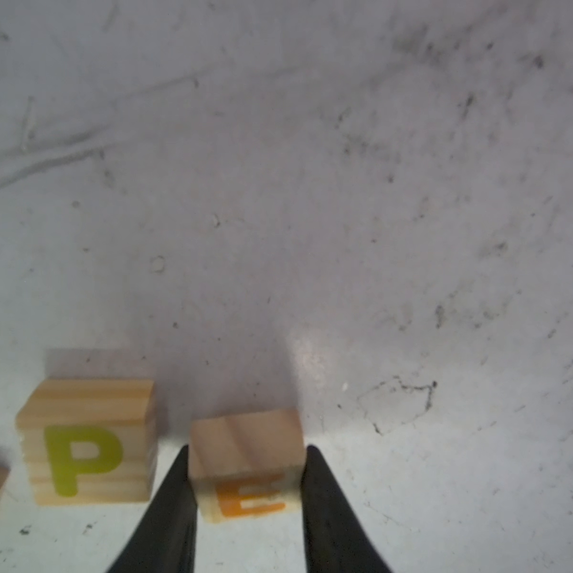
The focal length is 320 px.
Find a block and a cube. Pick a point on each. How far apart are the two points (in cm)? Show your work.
Block: pixel (86, 422), depth ≈ 7.8 cm
Cube: pixel (248, 454), depth ≈ 8.4 cm
Offset across the image ≈ 4.1 cm
Depth offset = 8.4 - 7.8 = 0.6 cm
Total distance = √(offset across the image² + depth offset²) = √(4.1² + 0.6²) = 4.1 cm
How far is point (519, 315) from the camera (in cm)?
9.6
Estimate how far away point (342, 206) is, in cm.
7.9
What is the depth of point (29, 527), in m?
0.110
